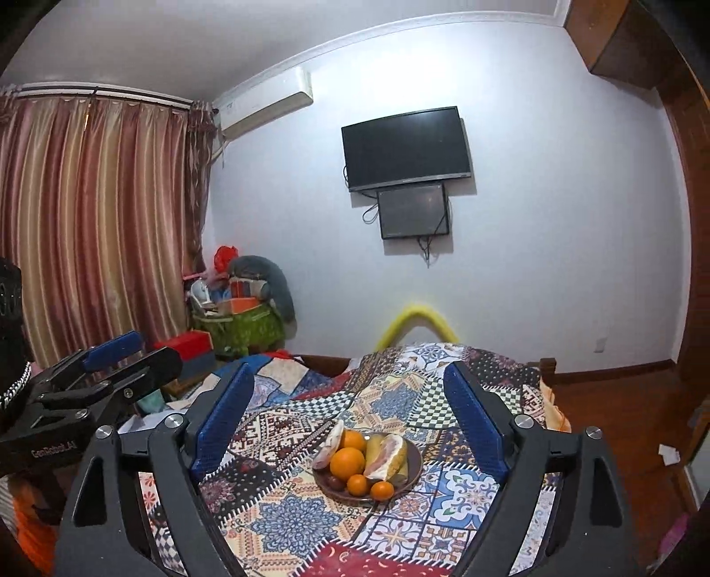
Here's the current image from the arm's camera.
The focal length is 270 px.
Give me the range from the camera to the spot at (x=296, y=199). [m]
=> 1.79
What is the distance between the camera and the spot at (x=300, y=65) in m?
=> 1.53
Camera distance of the spot at (x=315, y=413) in m?
=> 0.65
